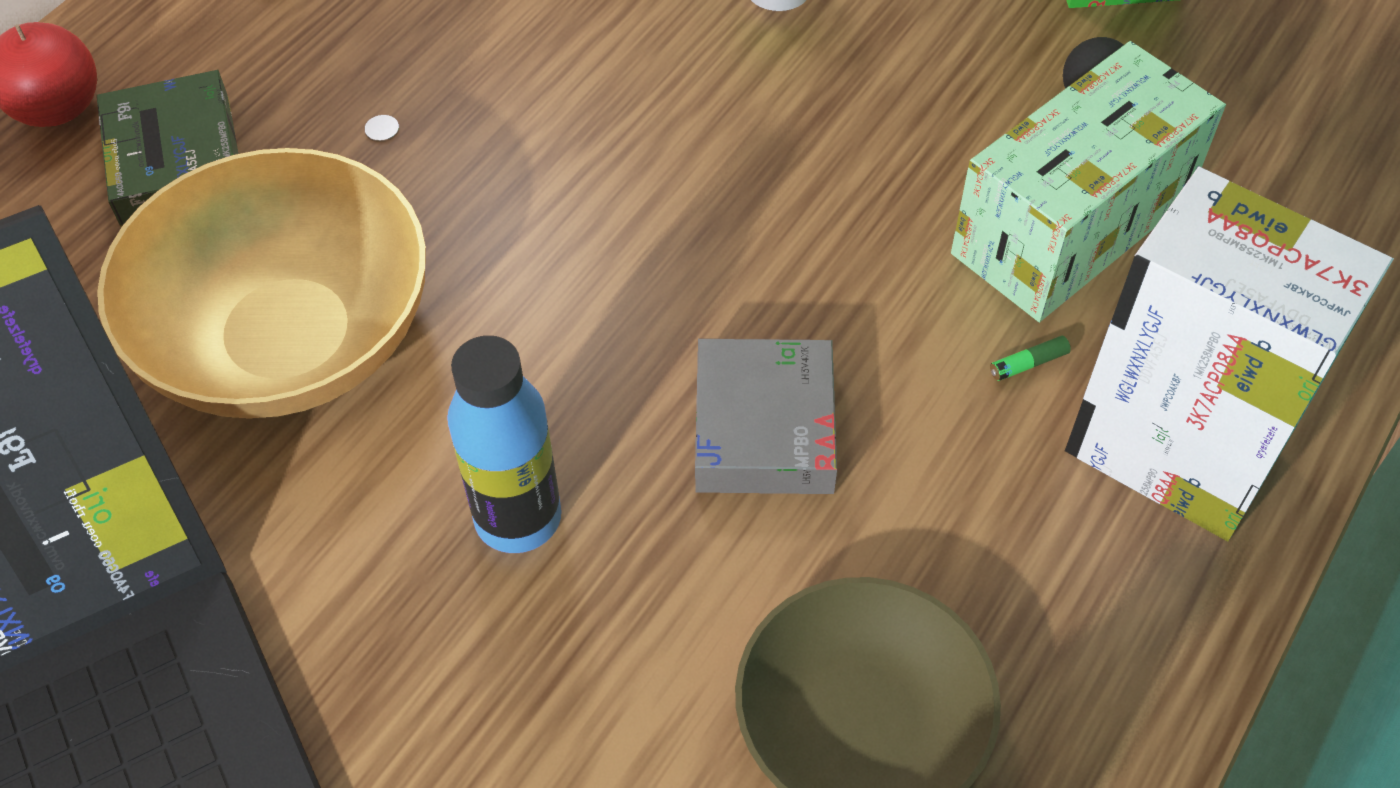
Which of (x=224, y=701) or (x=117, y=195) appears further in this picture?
(x=117, y=195)

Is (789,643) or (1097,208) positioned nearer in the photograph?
(789,643)

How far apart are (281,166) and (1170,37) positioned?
548 millimetres

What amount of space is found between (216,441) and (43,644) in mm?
136

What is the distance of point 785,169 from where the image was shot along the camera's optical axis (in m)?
0.92

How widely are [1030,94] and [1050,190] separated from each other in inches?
6.60

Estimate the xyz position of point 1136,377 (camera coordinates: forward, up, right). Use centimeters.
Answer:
(72.9, 0.8, 20.5)

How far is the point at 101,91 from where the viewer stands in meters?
0.95

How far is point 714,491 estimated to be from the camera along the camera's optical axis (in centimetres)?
79.3

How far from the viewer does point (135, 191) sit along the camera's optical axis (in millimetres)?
877

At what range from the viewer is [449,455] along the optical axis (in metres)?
0.81

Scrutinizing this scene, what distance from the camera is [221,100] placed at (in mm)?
916

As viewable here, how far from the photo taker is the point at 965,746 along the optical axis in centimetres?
70.2

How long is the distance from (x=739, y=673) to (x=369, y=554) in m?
0.20

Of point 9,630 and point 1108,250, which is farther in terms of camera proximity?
point 1108,250

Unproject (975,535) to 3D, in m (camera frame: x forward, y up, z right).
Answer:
(0.780, -0.071, 0.138)

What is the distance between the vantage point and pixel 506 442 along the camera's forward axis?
0.69 m
